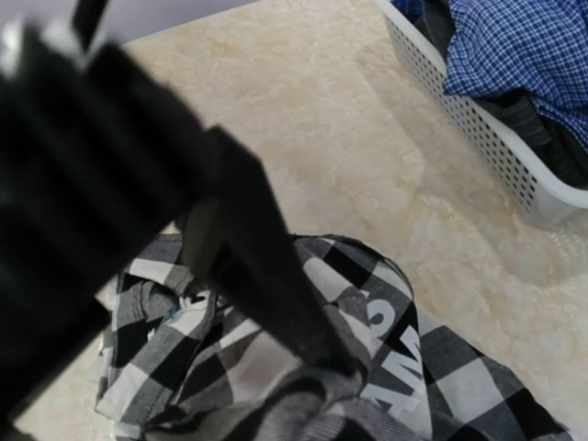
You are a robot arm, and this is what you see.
1. Distance from camera: which is greater, the surface at column 499, row 277 or the surface at column 201, row 20?
The surface at column 201, row 20 is more distant.
2. what is distance between the surface at column 465, row 314 and the surface at column 499, row 277
Around 4.7 centimetres, point to point.
3. how far away is the surface at column 396, row 374 from the camera in this shot
31.0 centimetres.
4. The surface at column 476, row 78 nearer to the lens than the surface at column 165, row 52? Reply YES or NO.
YES
